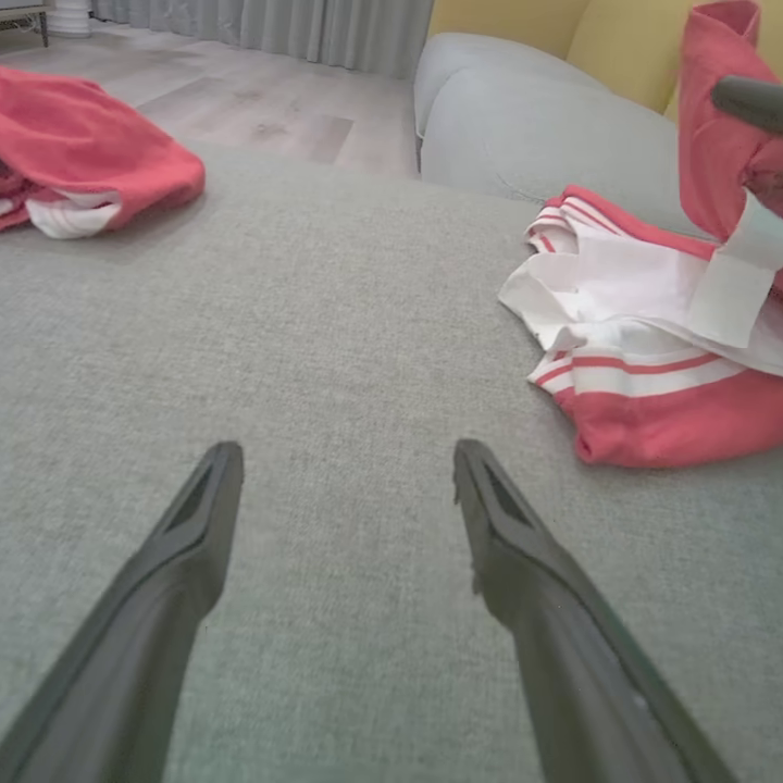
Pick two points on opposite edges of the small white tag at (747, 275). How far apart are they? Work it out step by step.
Real size ≈ 2.3 cm
Edges: (711, 257), (770, 287)
Apparent size = √((770 - 711)² + (287 - 257)²) = 66 px
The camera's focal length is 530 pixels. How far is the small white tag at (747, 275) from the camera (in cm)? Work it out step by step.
Distance from the camera = focal length × real size / apparent size = 530 × 2.3 / 66 = 18.5 cm
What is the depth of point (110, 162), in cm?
26.4
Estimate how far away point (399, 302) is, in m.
0.25
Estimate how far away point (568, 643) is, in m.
0.07
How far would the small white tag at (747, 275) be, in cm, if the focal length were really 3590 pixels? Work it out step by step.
Distance from the camera = focal length × real size / apparent size = 3590 × 2.3 / 66 = 125.1 cm
